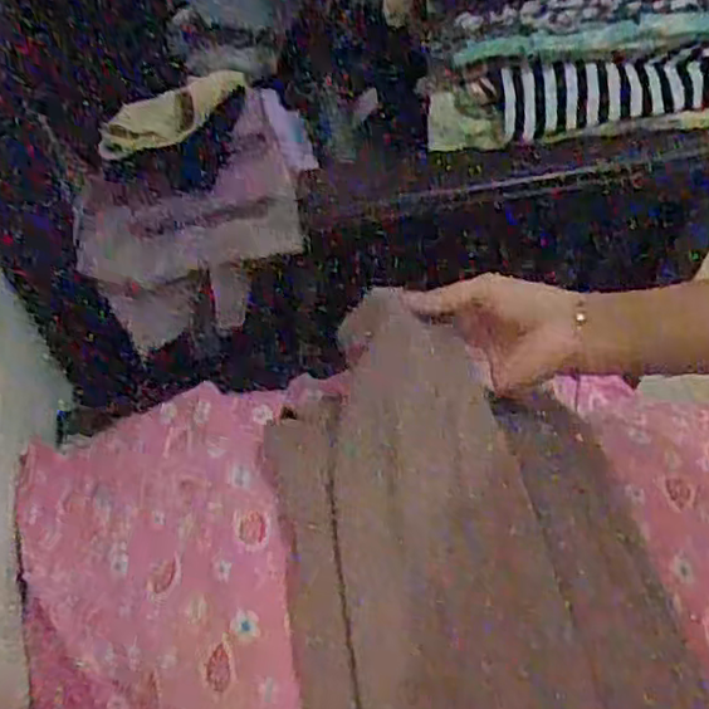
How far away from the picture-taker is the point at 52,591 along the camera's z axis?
56.8 cm

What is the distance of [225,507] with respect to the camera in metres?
0.522

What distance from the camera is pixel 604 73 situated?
712mm

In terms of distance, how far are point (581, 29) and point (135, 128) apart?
360mm

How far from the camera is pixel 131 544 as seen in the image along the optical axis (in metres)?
0.549

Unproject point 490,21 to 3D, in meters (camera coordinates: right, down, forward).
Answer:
(0.106, -0.258, 0.666)

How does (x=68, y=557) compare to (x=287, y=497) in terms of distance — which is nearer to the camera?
(x=287, y=497)

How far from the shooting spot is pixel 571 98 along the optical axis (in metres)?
0.717

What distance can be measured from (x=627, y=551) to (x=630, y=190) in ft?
1.235

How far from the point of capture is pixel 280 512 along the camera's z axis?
19.93 inches

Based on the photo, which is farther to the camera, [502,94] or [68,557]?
[502,94]

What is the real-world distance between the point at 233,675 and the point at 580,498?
0.229 meters

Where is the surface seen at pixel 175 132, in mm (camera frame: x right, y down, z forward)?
(-139, -172, 661)

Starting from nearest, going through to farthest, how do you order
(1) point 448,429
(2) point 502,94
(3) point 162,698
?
(3) point 162,698 → (1) point 448,429 → (2) point 502,94

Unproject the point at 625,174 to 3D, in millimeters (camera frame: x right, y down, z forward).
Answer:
(237, -158, 752)

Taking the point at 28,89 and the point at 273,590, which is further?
the point at 28,89

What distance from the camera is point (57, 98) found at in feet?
2.064

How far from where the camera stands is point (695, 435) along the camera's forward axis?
597 mm

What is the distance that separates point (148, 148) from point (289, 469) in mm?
287

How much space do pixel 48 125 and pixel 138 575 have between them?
0.344 meters

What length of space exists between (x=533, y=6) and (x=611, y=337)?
302 mm

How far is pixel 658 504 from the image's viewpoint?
537mm

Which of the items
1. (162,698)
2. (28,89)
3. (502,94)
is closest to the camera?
(162,698)
